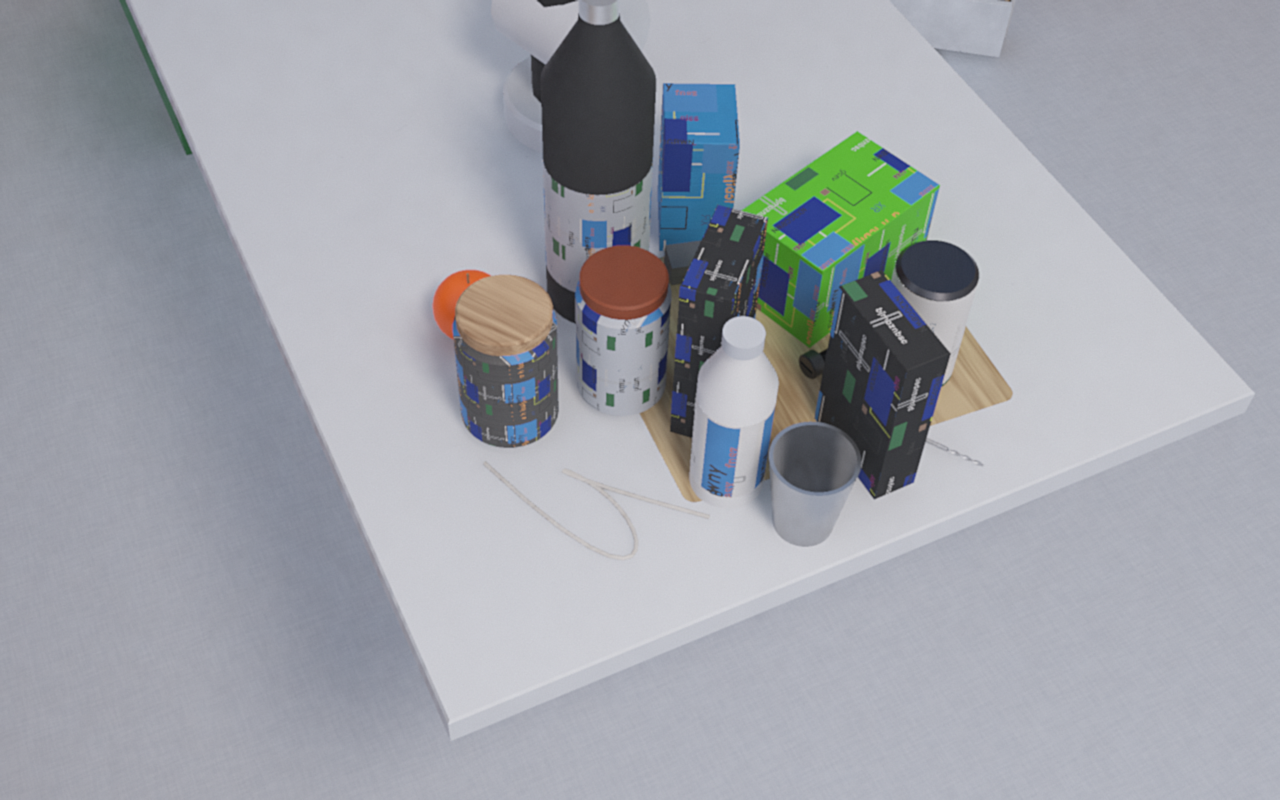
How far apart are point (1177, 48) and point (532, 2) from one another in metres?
1.736

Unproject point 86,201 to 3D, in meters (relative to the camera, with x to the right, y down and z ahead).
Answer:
(-0.867, -0.311, 2.395)

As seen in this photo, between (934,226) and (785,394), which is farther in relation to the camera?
(934,226)

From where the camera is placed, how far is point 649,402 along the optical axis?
1.243 meters

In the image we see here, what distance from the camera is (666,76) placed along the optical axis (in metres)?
1.523

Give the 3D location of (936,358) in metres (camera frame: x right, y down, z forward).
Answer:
(0.211, -0.030, 1.088)

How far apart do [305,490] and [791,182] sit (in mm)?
1011

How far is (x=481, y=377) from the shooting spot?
115.7 centimetres

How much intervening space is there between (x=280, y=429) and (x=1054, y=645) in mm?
1077

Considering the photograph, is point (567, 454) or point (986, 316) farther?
point (986, 316)

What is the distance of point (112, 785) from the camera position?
1.790 m

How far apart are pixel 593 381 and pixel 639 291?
0.099 m

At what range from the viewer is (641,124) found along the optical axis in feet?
3.783

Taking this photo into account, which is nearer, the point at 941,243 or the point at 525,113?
the point at 941,243

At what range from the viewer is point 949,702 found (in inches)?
74.35

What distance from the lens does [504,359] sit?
1140 mm

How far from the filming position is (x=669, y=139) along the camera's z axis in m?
1.272

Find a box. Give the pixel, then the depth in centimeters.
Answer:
(714, 300), 110.6 centimeters
